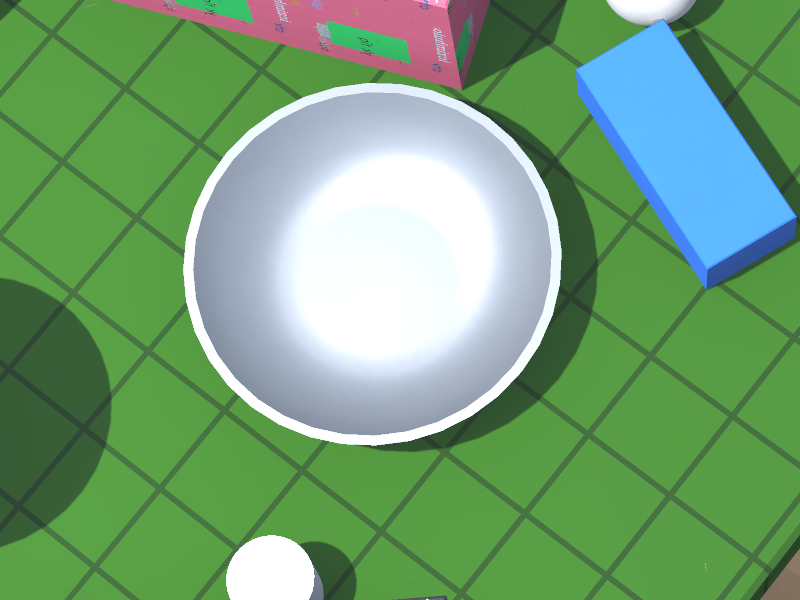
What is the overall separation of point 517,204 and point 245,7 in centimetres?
10.4

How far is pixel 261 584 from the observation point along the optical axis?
869 millimetres

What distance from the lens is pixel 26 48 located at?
951mm

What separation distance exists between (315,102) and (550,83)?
0.076 m

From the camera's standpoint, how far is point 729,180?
895mm

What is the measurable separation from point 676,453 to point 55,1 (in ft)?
0.804

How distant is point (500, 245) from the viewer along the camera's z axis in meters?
0.910

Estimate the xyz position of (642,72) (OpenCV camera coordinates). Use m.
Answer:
(0.073, -0.069, 0.908)

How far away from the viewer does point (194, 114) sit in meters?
0.939

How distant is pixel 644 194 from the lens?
0.918 m

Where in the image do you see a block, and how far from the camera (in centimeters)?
[685,154], 89.9 centimeters

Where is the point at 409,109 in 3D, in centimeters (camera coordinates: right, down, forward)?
(0.3, -5.8, 91.3)

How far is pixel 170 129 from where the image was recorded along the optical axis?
0.939 metres

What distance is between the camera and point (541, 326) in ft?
2.905

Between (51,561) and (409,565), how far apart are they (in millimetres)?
108
